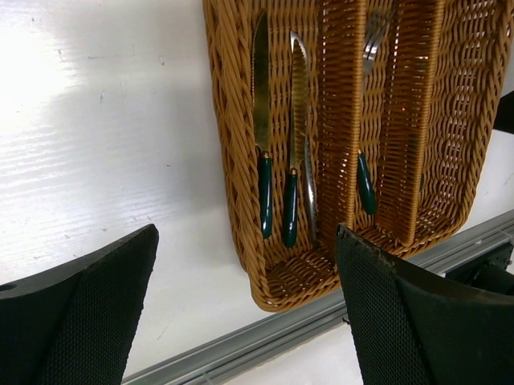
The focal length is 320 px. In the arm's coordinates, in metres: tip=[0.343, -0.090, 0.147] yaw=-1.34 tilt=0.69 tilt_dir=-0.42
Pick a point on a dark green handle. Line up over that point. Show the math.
Dark green handle: at (290, 226)
Spot straight below the gripper: (178, 165)
Gap right in the picture ≈ 0.104 m
Gap up in the picture ≈ -0.071 m
Picture right, in the arm's axes = (cos(yaw), sin(yaw)) = (cos(-1.34), sin(-1.34)) = (0.229, -0.973)
Picture up, in the arm's axes = (-sin(yaw), cos(yaw)) = (0.973, 0.229)
Move = gap right × picture right + gap up × picture up = 0.104 × (0.229, -0.973) + (-0.071) × (0.973, 0.229) = (-0.045, -0.117) m
New position = tip + move = (0.343, -0.090) + (-0.045, -0.117) = (0.298, -0.207) m
Distance to move = √((-0.045)² + (-0.117)²) = 0.125 m
Already lined up (within 0.02 m)? 0.125 ≥ 0.02, so no
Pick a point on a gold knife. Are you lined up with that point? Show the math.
Gold knife: at (261, 52)
Spot straight below the gripper: (178, 165)
Gap right in the picture ≈ 0.069 m
Gap up in the picture ≈ 0.088 m
Picture right, in the arm's axes = (cos(yaw), sin(yaw)) = (cos(-1.34), sin(-1.34)) = (0.229, -0.973)
Picture up, in the arm's axes = (-sin(yaw), cos(yaw)) = (0.973, 0.229)
Move = gap right × picture right + gap up × picture up = 0.069 × (0.229, -0.973) + 0.088 × (0.973, 0.229) = (0.101, -0.047) m
New position = tip + move = (0.343, -0.090) + (0.101, -0.047) = (0.444, -0.137) m
Distance to move = √(0.101² + (-0.047)²) = 0.111 m
Lined up (within 0.02 m)? 0.111 ≥ 0.02, so no
